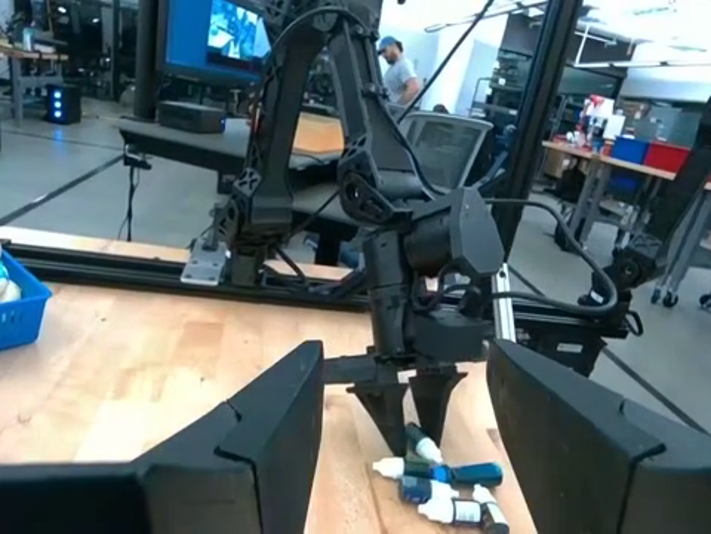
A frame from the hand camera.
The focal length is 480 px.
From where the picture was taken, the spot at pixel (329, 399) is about 49.1 centimeters away.
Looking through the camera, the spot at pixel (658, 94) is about 493.0 centimeters away.
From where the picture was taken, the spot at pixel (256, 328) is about 60.1 centimeters away.
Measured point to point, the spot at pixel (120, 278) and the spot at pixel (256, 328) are 19.6 centimeters apart.
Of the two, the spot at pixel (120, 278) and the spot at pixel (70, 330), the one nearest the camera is the spot at pixel (70, 330).
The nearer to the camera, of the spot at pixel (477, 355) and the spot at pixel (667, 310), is the spot at pixel (477, 355).
